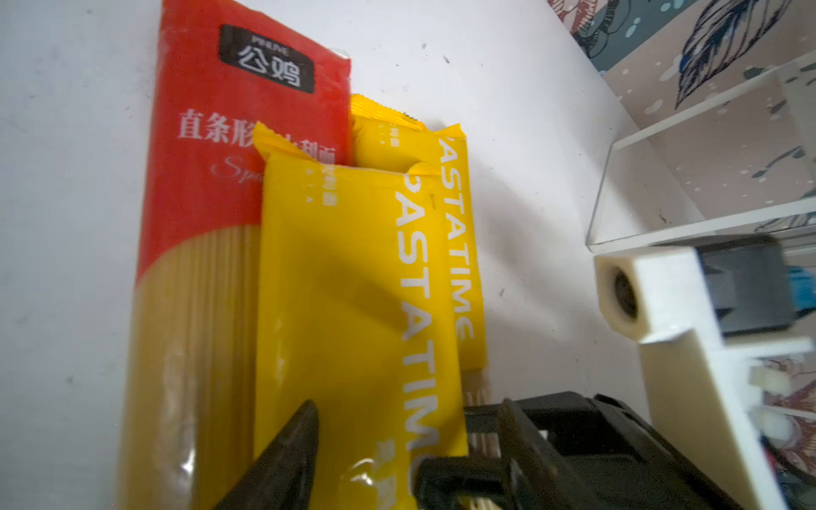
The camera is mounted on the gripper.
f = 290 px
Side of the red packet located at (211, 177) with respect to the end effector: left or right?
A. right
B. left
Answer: B. left
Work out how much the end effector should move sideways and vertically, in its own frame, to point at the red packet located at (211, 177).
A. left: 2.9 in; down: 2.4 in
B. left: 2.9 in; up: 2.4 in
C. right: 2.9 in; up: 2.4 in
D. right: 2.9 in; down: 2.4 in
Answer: B. left: 2.9 in; up: 2.4 in
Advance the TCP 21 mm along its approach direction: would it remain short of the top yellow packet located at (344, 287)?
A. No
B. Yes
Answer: B. Yes
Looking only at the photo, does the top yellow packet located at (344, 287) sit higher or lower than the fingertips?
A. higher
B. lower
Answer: A. higher
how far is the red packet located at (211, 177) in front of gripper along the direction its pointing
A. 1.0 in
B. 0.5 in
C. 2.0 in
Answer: C. 2.0 in
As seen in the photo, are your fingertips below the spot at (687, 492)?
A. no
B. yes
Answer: A. no
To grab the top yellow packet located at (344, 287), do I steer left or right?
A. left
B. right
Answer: A. left
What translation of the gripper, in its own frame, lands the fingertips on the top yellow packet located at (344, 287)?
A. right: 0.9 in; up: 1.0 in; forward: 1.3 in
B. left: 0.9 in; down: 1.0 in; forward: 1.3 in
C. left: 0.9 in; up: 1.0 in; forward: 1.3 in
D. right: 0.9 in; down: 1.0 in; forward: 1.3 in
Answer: C. left: 0.9 in; up: 1.0 in; forward: 1.3 in
